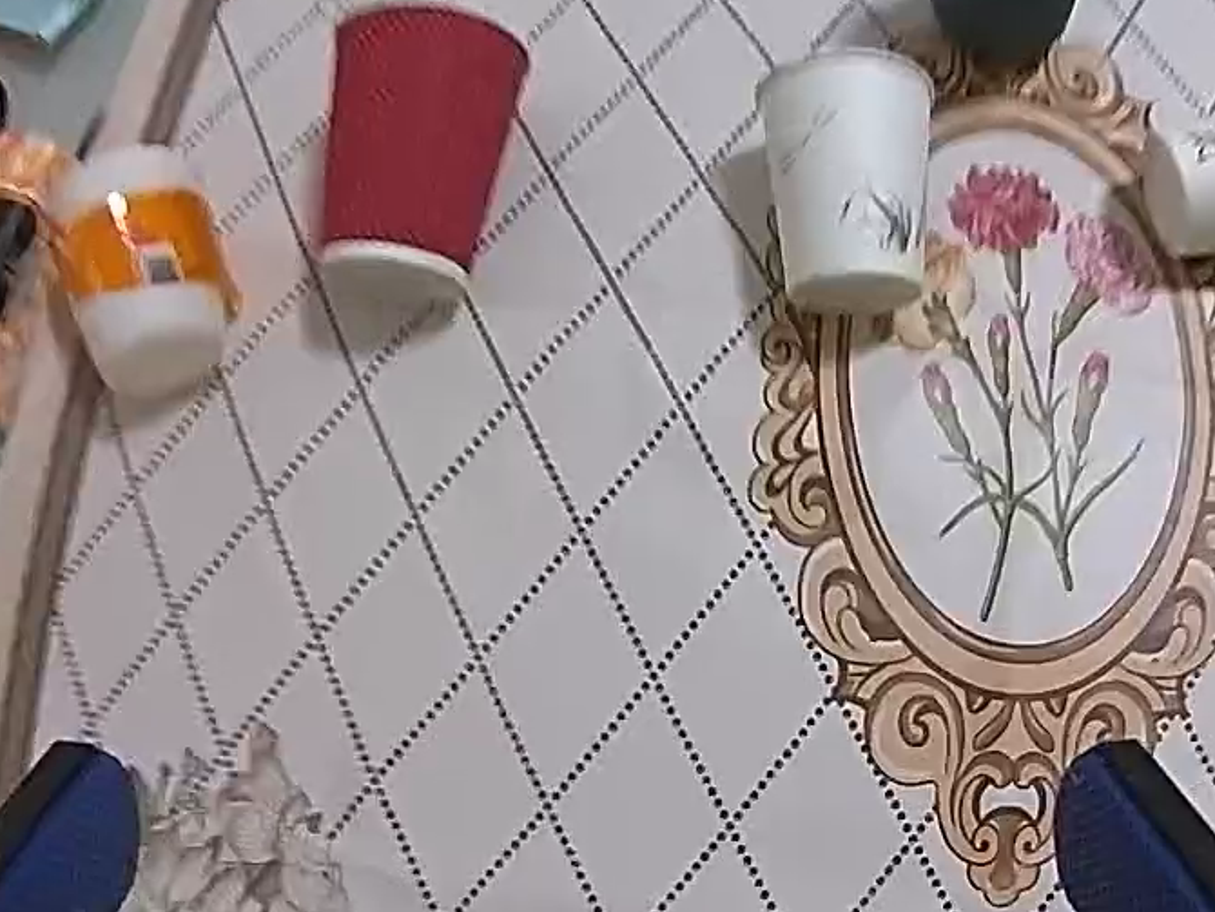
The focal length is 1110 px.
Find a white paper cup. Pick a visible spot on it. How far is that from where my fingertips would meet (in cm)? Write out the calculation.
Where the fingertips would meet: pixel (589, 712), depth ≈ 13.1 cm
White paper cup: pixel (842, 118), depth ≈ 41.8 cm
Forward = object depth - fingertip depth = 41.8 - 13.1 = 28.7 cm
Right of the fingertips ≈ 9.9 cm
Down from the fingertips ≈ -15.4 cm
Distance = sqrt(forward^2 + right^2 + down^2) = sqrt(28.7^2 + 9.9^2 + (-15.4)^2) = 34.0 cm
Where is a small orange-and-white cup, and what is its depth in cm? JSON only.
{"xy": [147, 281], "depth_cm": 44.6}
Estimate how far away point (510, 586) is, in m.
0.447
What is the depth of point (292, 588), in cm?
46.0
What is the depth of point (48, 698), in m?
0.460
